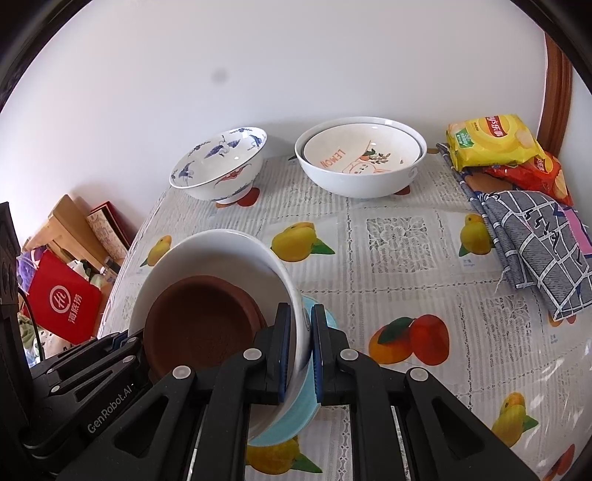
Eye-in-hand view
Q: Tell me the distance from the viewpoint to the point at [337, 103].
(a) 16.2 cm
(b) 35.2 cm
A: (b)
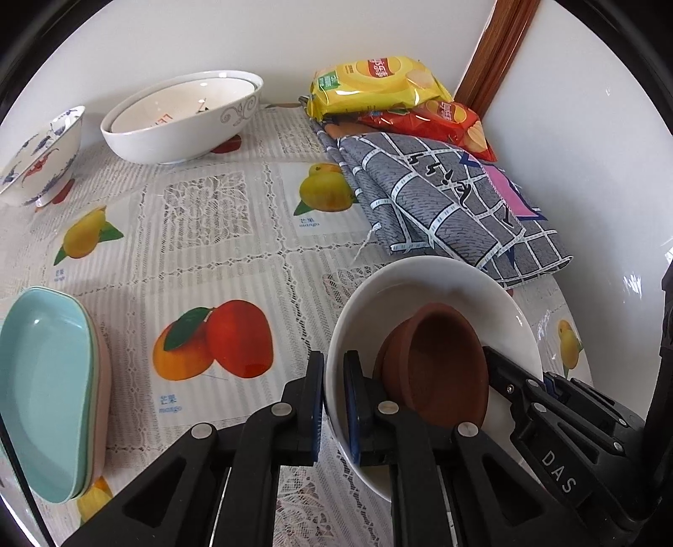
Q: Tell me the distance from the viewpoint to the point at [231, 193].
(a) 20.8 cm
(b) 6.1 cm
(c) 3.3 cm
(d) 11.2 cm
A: (a)
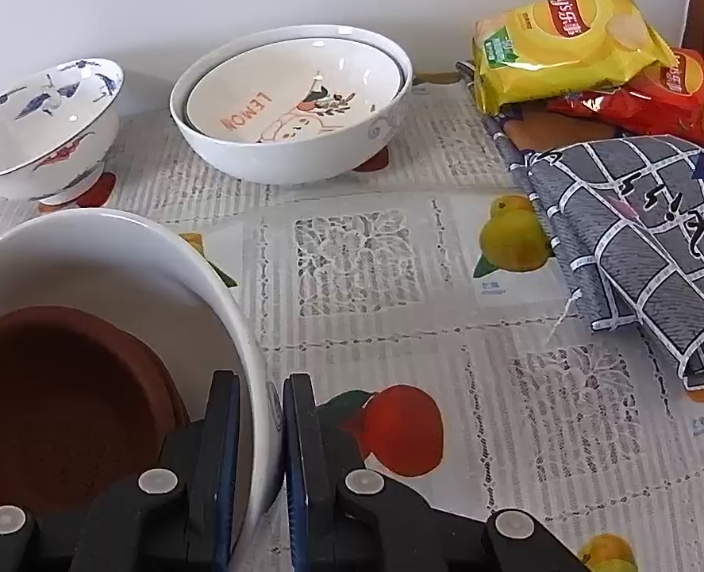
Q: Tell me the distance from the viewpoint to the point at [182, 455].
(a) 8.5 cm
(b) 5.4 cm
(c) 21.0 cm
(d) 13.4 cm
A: (a)
